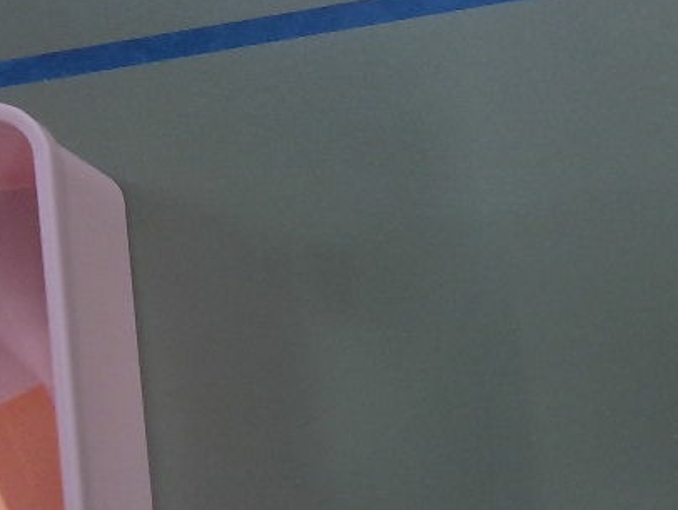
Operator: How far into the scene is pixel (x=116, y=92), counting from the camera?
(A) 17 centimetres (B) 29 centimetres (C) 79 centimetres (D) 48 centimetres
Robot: B
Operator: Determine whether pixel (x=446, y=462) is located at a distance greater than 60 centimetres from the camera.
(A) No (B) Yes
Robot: A
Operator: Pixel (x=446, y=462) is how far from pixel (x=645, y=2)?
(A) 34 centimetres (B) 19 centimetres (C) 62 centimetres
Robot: B
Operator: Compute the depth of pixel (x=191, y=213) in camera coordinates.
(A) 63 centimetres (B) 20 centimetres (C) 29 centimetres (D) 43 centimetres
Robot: C
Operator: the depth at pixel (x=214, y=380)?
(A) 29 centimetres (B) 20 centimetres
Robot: A
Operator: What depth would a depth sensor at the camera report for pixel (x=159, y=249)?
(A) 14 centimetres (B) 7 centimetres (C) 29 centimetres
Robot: C
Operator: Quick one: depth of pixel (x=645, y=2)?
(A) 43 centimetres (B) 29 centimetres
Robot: B
